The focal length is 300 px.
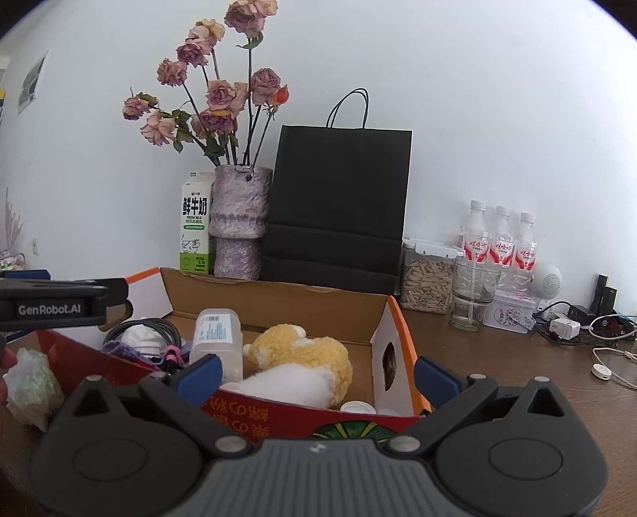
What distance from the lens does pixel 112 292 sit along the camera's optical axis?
0.538 ft

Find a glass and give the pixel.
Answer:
(473,294)

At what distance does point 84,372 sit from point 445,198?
2.135 feet

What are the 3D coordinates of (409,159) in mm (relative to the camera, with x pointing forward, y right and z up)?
(457, 153, 220)

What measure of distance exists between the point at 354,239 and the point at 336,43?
489 mm

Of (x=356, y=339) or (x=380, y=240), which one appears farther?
(x=380, y=240)

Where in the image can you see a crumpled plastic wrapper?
(29, 381)

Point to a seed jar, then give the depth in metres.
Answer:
[428, 278], 0.513 metres

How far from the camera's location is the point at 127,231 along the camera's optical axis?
778mm

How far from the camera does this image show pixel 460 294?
464 mm

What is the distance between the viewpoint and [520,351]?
14.98 inches

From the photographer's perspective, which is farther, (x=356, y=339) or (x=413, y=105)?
(x=413, y=105)

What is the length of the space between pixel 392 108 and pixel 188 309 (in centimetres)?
56.2

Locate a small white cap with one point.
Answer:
(357, 407)

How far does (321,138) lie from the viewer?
50.6cm

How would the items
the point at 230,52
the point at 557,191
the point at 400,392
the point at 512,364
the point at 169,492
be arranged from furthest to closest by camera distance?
the point at 230,52, the point at 557,191, the point at 512,364, the point at 400,392, the point at 169,492

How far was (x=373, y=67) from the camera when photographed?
522mm

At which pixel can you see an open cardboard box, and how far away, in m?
(278,296), 0.375 m

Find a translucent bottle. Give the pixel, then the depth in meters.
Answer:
(217, 338), 0.217 meters

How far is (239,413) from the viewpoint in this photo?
0.153m

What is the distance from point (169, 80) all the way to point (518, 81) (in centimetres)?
77.8

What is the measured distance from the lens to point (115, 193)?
29.87 inches

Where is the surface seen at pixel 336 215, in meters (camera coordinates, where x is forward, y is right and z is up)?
(0.523, 0.030, 0.129)
